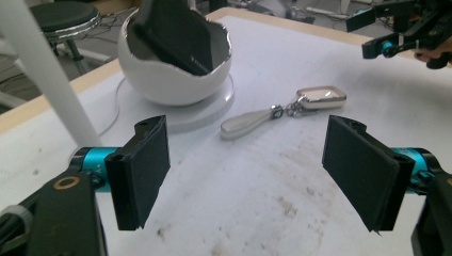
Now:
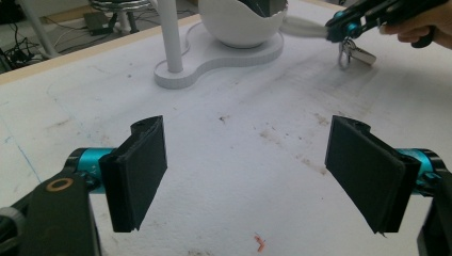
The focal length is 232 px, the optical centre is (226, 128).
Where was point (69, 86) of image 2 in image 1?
out of view
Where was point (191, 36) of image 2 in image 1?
[121, 95]
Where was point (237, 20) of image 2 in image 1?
[168, 83]
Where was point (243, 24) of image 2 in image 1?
[177, 86]
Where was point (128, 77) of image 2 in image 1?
[32, 174]
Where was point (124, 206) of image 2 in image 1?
on the gripper
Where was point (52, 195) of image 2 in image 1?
on the gripper
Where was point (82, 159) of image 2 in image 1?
on the gripper
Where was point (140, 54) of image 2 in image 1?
[54, 130]
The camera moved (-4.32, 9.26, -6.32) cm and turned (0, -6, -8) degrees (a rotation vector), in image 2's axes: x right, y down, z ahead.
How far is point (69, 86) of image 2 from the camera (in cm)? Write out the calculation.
Match in image 1: out of view, so can't triangulate
Estimated depth ≈ 30.3 cm
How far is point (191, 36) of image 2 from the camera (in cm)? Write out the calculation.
Match in image 1: (121, 95)
Lens distortion: small
Without the rotation = (121, 95) rotated by (0, 6, 8) degrees = (154, 84)
Disparity in y = 84 − 36 = 48 px
Pixels from centre = 84 − 128 = -44 px
Depth = (focal length × move down − pixels from centre × move ahead) ÷ disparity = (232 × 9.26 − (-44) × (-6.32)) ÷ 48 = (2148.32 − 278.08) ÷ 48 = 1870.24 ÷ 48 = 39.0 cm
